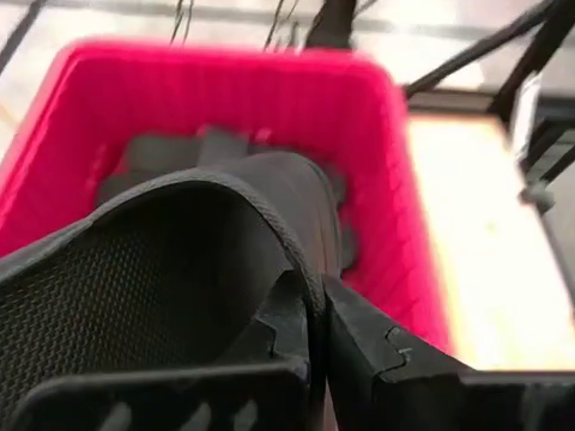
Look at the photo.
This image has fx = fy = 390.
> Depth of pixel (398, 283) from the viewer in centimetres? Digits only.
44.1
> Depth of pixel (256, 370) from the viewer in centimetres? Digits only.
3.4
> Depth of pixel (326, 301) from the viewer in centimetres? Digits only.
8.8
> Depth of pixel (528, 204) from the viewer in centimetres? Digits only.
73.9
> Depth of pixel (159, 321) from the viewer in centimetres? Digits only.
13.4
> Depth of pixel (342, 138) from the viewer in centimetres? Digits only.
62.6
> What's the as-the-crow-flies distance from pixel (342, 138) to pixel (528, 204) in centimetres? Digits only.
40.0
